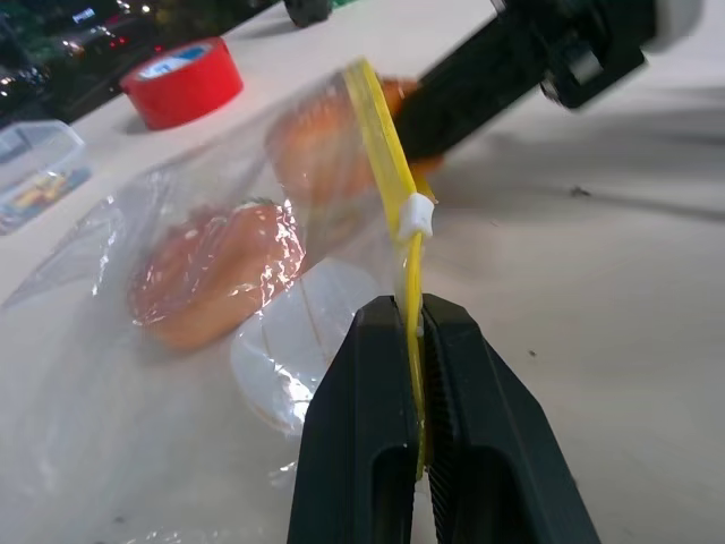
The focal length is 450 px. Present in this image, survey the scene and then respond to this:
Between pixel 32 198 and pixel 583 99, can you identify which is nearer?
pixel 583 99

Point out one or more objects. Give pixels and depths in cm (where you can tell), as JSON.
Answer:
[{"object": "pale round disc", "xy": [300, 353]}, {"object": "small white slider", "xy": [416, 217], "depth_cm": 9.6}]

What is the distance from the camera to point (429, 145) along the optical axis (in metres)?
0.178

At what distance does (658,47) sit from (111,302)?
0.246 meters

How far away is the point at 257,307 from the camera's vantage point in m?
0.184

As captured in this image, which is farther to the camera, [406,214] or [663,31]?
[663,31]

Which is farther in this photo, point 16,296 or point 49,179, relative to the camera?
point 49,179

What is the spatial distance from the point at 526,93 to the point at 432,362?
0.421 feet

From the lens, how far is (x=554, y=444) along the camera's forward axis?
0.061 m

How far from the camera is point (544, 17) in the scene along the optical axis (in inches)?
5.56

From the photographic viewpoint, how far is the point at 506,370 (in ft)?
0.231

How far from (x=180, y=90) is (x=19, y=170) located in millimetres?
178

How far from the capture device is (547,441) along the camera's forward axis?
6.2cm

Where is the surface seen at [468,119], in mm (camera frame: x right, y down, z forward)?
(40, -60, 168)

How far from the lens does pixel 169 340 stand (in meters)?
0.184

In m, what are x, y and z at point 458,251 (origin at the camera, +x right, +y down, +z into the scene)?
(0.037, -0.010, 0.173)

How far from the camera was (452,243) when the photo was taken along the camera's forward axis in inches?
6.98
